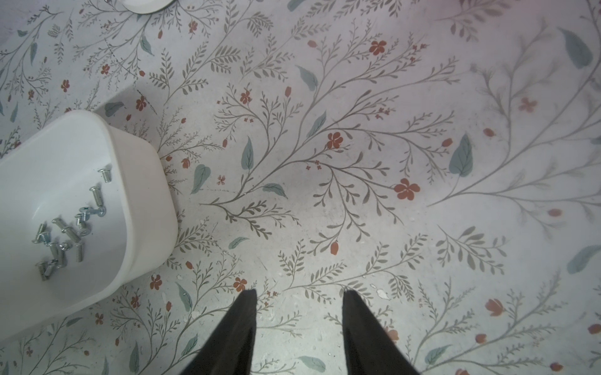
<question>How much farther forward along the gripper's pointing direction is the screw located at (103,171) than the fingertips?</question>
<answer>17.0cm</answer>
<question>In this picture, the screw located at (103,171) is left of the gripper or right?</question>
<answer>left</answer>
